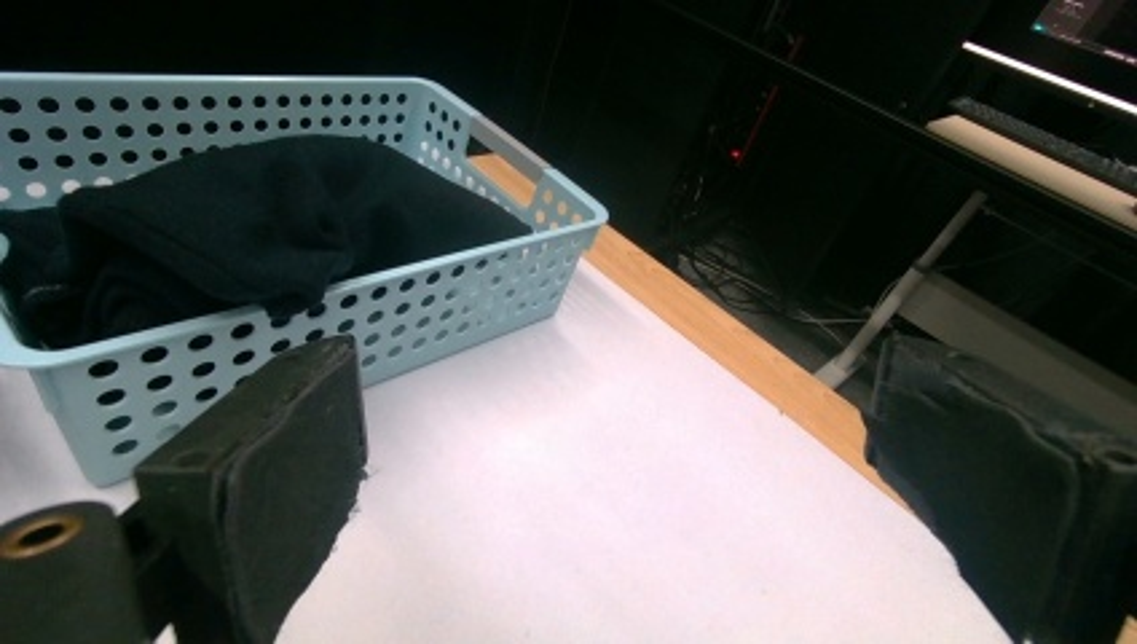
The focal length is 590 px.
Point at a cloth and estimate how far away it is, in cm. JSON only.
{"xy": [253, 221], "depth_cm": 20.4}
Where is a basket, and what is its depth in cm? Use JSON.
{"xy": [92, 127], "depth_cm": 32.7}
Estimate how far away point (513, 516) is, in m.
0.280
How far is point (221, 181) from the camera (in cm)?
20.4
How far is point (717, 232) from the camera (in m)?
2.055
